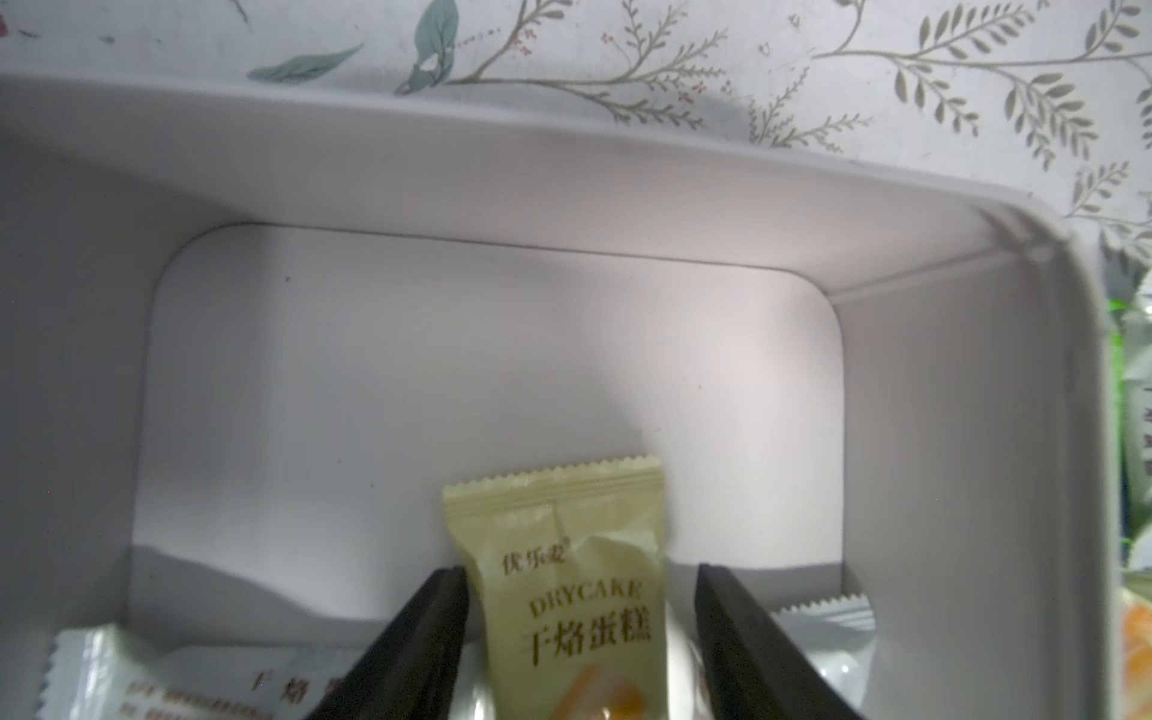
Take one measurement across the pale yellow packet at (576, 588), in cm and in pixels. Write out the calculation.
True size ~ 4.4 cm
Opposite edges: (475, 590), (663, 588)
Apparent size = sqrt((663 - 475)**2 + (590 - 588)**2) = 188 px
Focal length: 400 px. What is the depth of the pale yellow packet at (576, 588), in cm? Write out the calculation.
Distance = focal length * true size / apparent size = 400 * 4.4 / 188 = 9.4 cm
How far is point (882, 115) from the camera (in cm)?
12.8
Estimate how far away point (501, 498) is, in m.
0.096
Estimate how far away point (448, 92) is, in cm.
10.9
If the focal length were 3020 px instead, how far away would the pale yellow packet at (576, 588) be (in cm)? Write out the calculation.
Distance = focal length * true size / apparent size = 3020 * 4.4 / 188 = 70.7 cm
